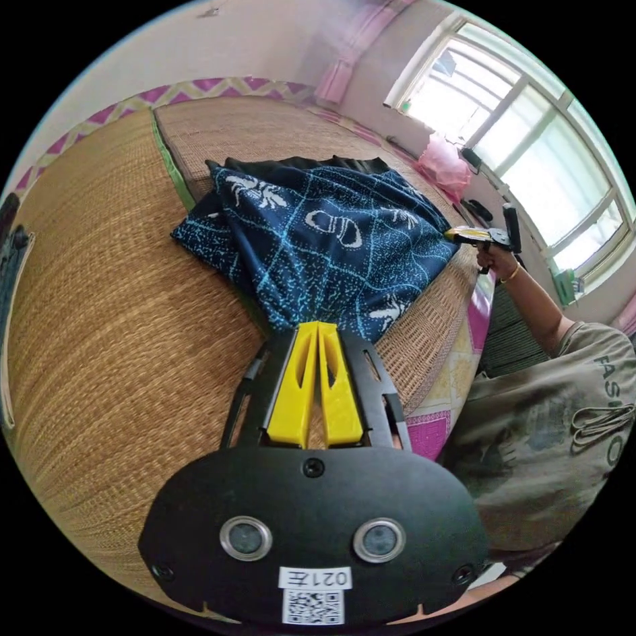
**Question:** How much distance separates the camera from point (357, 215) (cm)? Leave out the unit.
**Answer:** 32.3

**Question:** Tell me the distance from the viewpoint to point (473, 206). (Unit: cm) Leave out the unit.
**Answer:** 106.5

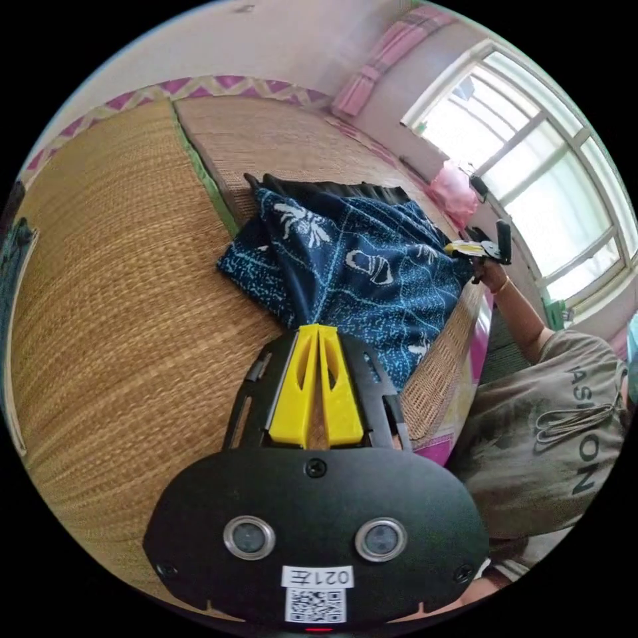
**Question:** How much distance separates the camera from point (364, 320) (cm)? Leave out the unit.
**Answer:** 28.7

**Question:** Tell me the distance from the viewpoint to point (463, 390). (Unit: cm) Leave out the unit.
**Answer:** 37.3

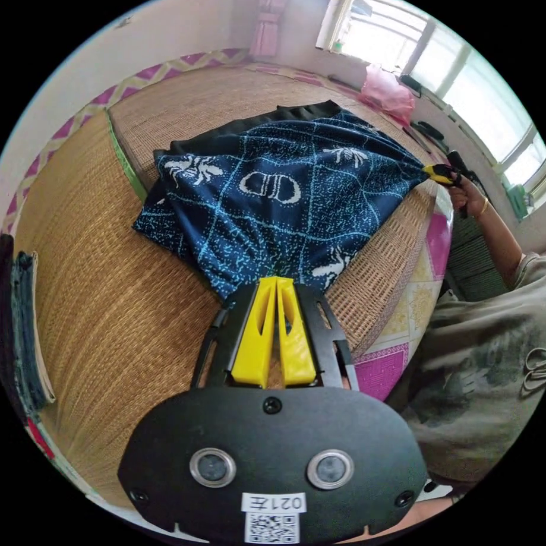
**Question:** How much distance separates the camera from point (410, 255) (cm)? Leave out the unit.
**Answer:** 28.0

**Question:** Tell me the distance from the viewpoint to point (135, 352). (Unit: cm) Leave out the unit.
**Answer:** 18.9

